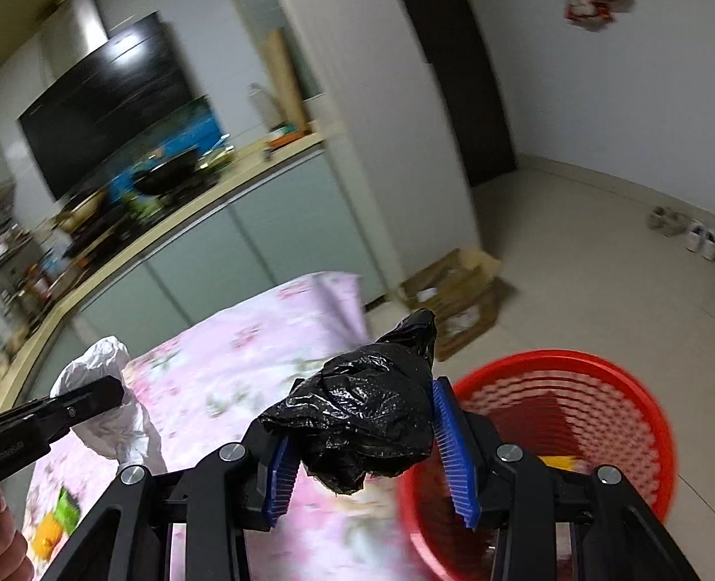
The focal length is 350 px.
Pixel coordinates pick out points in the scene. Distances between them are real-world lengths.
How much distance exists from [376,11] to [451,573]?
1.099m

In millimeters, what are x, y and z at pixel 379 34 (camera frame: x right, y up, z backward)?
(53, 704, -752)

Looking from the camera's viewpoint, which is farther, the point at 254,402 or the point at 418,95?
the point at 418,95

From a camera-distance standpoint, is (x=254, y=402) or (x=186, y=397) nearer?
(x=254, y=402)

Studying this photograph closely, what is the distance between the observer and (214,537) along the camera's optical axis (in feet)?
0.150

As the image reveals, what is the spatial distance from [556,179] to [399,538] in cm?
220.6

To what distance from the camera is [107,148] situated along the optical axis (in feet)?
3.775

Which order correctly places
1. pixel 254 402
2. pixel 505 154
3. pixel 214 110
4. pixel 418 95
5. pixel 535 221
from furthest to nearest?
pixel 505 154 > pixel 535 221 > pixel 214 110 > pixel 418 95 > pixel 254 402

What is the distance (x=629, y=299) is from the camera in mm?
965

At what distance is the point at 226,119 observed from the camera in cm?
140.4

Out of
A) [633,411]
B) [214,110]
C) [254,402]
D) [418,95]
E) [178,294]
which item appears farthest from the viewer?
[214,110]

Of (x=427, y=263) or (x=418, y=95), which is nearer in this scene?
(x=418, y=95)

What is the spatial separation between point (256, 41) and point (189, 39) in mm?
333

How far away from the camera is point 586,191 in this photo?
1594mm

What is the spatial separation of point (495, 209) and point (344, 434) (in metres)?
1.939

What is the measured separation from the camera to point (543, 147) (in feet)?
6.085

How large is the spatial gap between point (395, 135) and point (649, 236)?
49.19 inches

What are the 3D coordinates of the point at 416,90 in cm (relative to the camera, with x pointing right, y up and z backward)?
(16.4, 57.7, -86.3)

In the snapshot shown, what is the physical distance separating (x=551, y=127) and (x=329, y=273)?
194.5 centimetres

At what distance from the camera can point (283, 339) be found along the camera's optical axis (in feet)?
1.277

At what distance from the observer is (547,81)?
1.484 m

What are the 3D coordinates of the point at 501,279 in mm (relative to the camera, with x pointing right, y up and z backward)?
(590, 47, -1328)

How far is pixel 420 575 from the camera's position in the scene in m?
0.157
